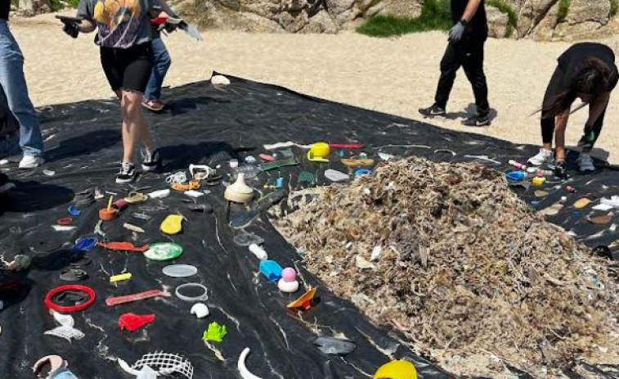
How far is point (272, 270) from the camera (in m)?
3.391
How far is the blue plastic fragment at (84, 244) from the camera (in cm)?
360.0
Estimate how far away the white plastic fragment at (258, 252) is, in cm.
361.5
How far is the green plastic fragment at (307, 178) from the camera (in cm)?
479.3
